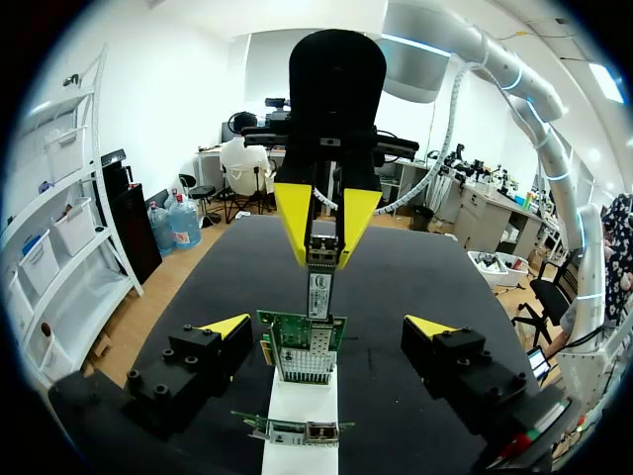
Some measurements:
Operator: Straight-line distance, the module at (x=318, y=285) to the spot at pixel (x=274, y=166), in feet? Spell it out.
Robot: seven feet
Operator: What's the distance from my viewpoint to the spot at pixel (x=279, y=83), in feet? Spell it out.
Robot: seven feet
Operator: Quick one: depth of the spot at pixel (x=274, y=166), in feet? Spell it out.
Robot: seven feet
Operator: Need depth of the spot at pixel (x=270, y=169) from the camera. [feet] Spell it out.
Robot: six feet
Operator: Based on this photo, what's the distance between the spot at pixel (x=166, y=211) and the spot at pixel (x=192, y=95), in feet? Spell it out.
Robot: five feet
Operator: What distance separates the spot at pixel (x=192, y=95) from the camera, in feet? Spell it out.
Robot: five feet
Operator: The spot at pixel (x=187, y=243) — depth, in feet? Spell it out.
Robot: five feet
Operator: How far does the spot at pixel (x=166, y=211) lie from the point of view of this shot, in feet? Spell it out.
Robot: five feet
